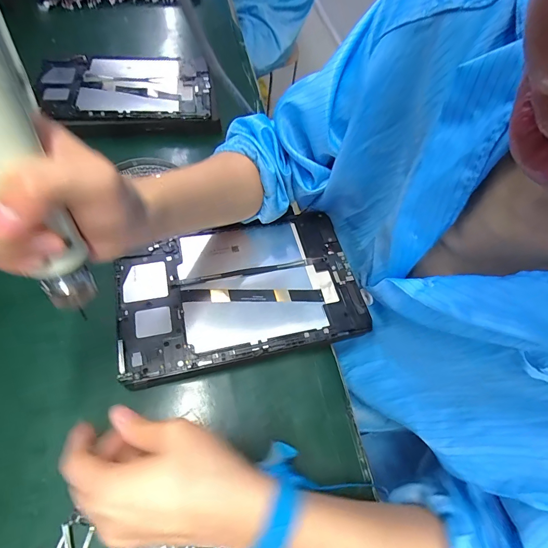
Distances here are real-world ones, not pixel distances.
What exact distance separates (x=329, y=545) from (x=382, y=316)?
0.215m

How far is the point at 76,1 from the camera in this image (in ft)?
2.060

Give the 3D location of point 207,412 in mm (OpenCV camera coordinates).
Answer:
(-60, 126, 306)

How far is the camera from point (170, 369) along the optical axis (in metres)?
0.301

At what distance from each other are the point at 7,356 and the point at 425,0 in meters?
0.413

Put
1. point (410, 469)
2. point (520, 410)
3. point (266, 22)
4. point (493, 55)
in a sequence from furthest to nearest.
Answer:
point (266, 22) > point (410, 469) > point (520, 410) > point (493, 55)

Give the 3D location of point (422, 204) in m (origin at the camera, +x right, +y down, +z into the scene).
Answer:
(0.102, -0.048, 0.232)

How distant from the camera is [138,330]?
1.032ft

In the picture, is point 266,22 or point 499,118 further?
point 266,22

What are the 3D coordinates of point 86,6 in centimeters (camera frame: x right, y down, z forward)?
(-35.6, -50.7, 64.0)

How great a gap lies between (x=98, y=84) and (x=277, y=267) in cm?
39.0

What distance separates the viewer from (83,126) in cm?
44.8

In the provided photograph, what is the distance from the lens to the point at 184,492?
0.649ft

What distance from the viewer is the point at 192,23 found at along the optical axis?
2.112ft

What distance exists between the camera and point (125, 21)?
67.0 cm

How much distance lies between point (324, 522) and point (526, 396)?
0.150 m

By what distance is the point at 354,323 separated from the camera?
13.50 inches

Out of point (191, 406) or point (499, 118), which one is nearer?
point (499, 118)

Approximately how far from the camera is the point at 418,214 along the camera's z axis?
0.238 m

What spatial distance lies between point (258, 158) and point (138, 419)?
0.787 feet

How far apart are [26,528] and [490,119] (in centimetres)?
41.6

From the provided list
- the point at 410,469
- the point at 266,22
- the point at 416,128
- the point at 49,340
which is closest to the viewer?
the point at 416,128

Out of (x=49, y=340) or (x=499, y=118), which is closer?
(x=499, y=118)
